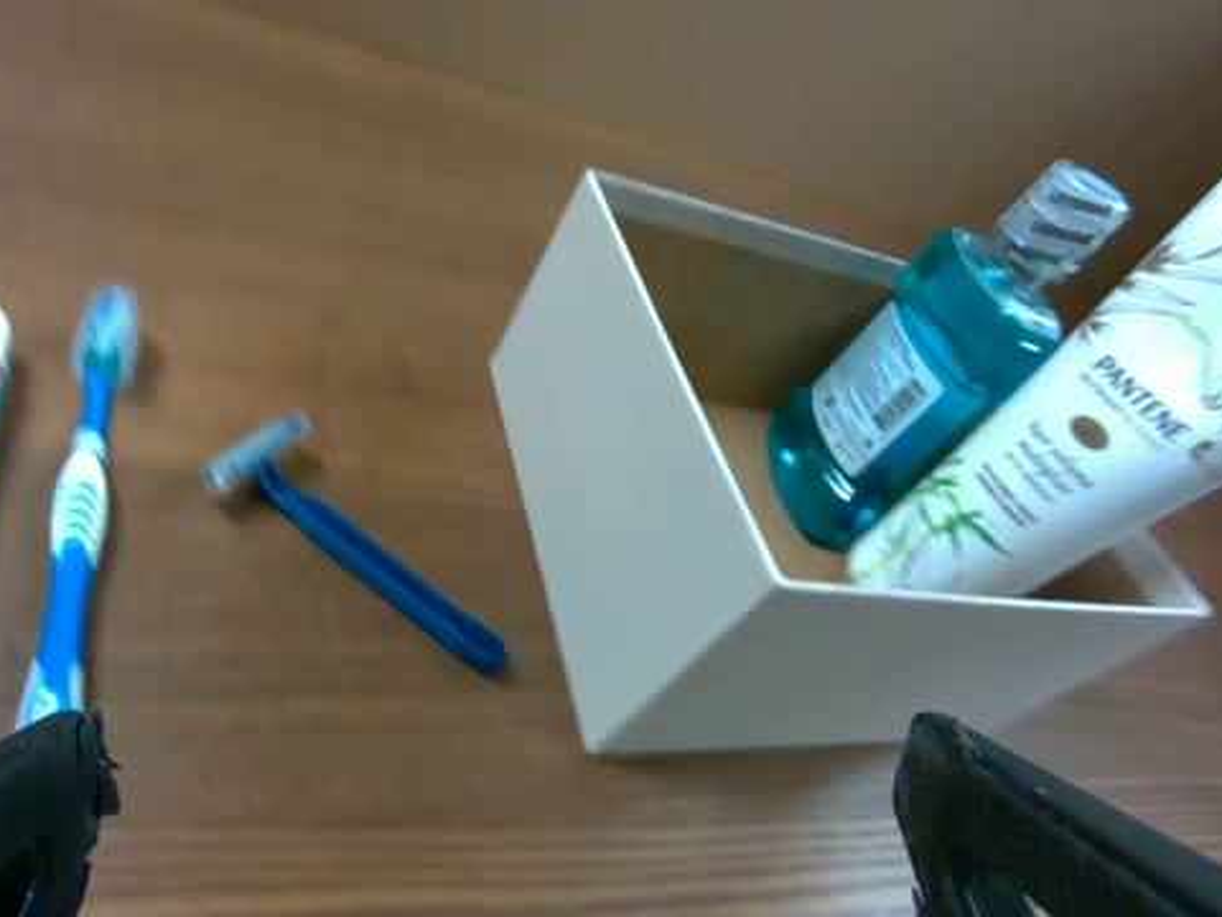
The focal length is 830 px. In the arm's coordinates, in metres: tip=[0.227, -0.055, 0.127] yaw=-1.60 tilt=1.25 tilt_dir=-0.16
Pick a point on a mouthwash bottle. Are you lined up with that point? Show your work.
Mouthwash bottle: at (958, 340)
Spot straight below the gripper: below the picture
Offset right in the picture: about 0.198 m
Offset up in the picture: about 0.210 m
Picture right, in the arm's axes = (cos(yaw), sin(yaw)) = (cos(-1.60), sin(-1.60)) = (-0.029, -1.000)
Picture up, in the arm's axes = (-sin(yaw), cos(yaw)) = (1.000, -0.029)
Move = offset right * picture right + offset up * picture up = 0.198 * (-0.029, -1.000) + 0.210 * (1.000, -0.029) = (0.204, -0.204) m
Goal = tip + move = (0.227, -0.055) + (0.204, -0.204) = (0.431, -0.259) m
Distance to move = sqrt(0.204^2 + (-0.204)^2) = 0.288 m
Lined up (within 0.02 m)? 0.288 >= 0.02, so no
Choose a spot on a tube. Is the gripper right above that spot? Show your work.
Tube: at (1169, 403)
Spot straight below the gripper: below the picture
Offset right in the picture: about 0.208 m
Offset up in the picture: about 0.139 m
Picture right, in the arm's axes = (cos(yaw), sin(yaw)) = (cos(-1.60), sin(-1.60)) = (-0.029, -1.000)
Picture up, in the arm's axes = (-sin(yaw), cos(yaw)) = (1.000, -0.029)
Move = offset right * picture right + offset up * picture up = 0.208 * (-0.029, -1.000) + 0.139 * (1.000, -0.029) = (0.133, -0.212) m
Goal = tip + move = (0.227, -0.055) + (0.133, -0.212) = (0.360, -0.267) m
Distance to move = sqrt(0.133^2 + (-0.212)^2) = 0.250 m
Lined up (within 0.02 m)? 0.250 >= 0.02, so no
